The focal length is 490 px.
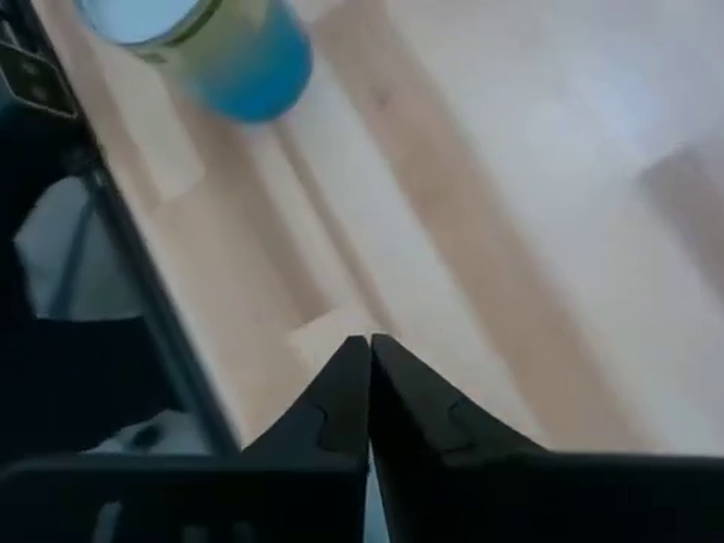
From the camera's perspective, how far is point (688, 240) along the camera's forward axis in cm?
21.7

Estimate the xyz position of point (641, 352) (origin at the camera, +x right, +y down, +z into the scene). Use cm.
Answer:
(12.0, 3.5, 21.8)

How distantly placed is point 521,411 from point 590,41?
0.174 metres

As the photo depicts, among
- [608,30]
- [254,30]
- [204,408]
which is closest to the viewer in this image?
[254,30]

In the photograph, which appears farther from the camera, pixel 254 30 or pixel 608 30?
pixel 608 30

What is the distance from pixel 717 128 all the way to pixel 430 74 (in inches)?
5.03

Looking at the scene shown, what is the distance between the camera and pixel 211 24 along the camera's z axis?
181 millimetres

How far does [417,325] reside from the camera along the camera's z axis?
9.69 inches

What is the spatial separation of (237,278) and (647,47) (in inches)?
9.07

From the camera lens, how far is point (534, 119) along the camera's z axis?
0.238 m

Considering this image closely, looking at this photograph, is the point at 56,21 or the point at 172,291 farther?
the point at 56,21

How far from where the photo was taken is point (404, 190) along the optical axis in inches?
9.96

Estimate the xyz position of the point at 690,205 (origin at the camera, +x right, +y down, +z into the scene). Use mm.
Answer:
(139, -28, 217)

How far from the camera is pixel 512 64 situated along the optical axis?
0.796ft

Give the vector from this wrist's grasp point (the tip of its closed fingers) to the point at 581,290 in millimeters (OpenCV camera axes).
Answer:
(96, -10, 117)

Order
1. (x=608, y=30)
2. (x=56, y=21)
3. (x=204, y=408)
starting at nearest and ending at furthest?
(x=608, y=30) < (x=204, y=408) < (x=56, y=21)

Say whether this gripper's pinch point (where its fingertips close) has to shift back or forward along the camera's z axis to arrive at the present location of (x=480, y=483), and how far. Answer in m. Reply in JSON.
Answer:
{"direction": "back", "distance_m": 0.059}

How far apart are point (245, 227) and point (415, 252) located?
0.329 ft

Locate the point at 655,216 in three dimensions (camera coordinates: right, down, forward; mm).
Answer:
(127, -24, 221)

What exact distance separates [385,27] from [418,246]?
12.1 centimetres

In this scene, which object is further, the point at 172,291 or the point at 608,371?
the point at 172,291

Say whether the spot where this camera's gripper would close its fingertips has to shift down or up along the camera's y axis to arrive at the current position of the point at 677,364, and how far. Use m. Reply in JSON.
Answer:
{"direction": "down", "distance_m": 0.020}

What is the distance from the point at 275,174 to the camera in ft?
0.902

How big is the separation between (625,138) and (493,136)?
5.6 cm

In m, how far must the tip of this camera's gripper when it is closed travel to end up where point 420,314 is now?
0.139

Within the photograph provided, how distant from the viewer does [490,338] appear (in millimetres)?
236

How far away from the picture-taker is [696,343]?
21.3cm
